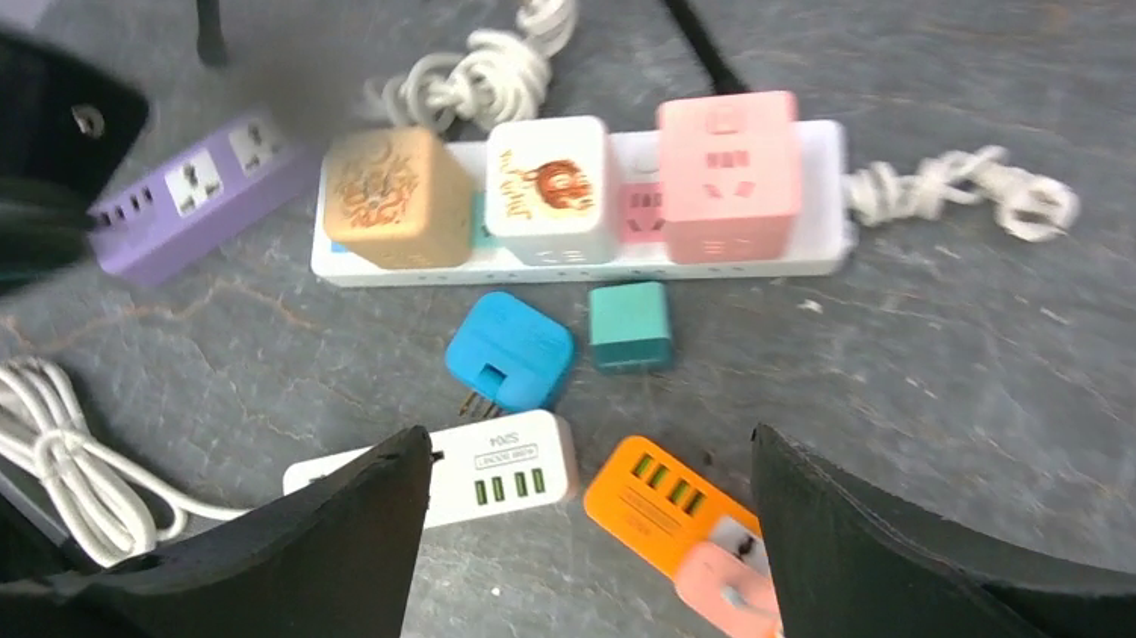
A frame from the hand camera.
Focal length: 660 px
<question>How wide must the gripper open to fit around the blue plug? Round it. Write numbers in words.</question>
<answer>seven centimetres</answer>
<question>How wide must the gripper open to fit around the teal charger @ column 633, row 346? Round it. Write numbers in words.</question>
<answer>four centimetres</answer>
